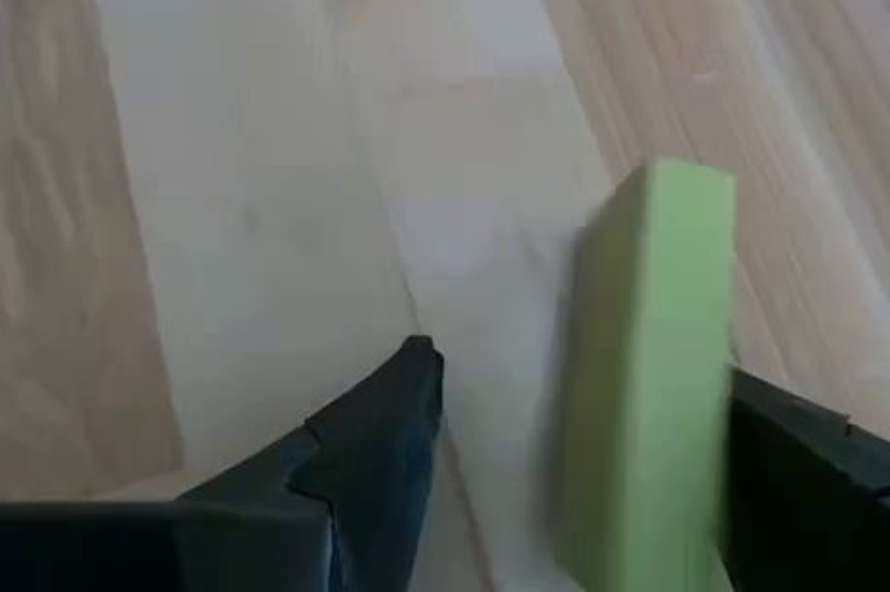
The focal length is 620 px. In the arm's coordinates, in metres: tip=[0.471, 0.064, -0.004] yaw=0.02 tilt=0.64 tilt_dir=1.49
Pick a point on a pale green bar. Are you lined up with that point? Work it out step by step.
Pale green bar: pixel (647, 379)
Where the gripper would land if lowered vertically: (561, 375)
Error right in the picture ≈ 0.007 m
Error up in the picture ≈ -0.003 m
Picture right, in the arm's axes = (cos(yaw), sin(yaw)) = (cos(0.02), sin(0.02)) = (1.000, 0.020)
Picture up, in the arm's axes = (-sin(yaw), cos(yaw)) = (-0.020, 1.000)
Move = error right * picture right + error up * picture up = 0.007 * (1.000, 0.020) + (-0.003) * (-0.020, 1.000) = (0.007, -0.003) m
New position = tip + move = (0.471, 0.064) + (0.007, -0.003) = (0.478, 0.061) m
Distance to move = sqrt(0.007^2 + (-0.003)^2) = 0.008 m
Lined up (within 0.02 m)? 0.008 < 0.02, so yes
